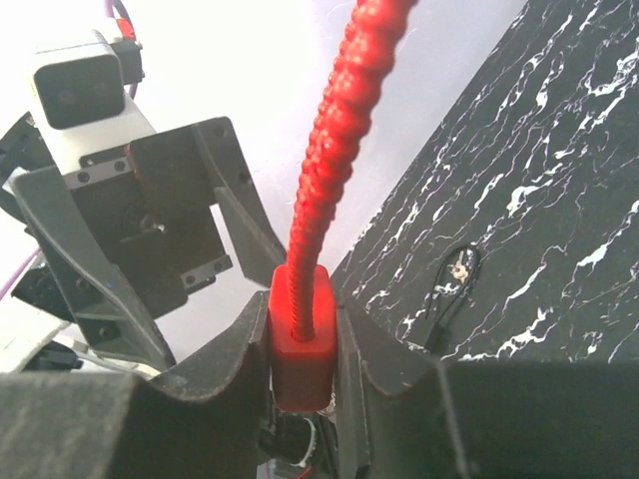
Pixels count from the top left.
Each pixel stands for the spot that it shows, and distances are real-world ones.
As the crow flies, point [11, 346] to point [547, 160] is 58.4 cm.
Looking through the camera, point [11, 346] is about 40.2 cm away.
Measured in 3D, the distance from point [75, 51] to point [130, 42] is 2.8 cm.
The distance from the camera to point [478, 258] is 50.4 cm.
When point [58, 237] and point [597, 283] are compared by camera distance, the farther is point [597, 283].
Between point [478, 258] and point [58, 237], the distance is 43.3 cm.
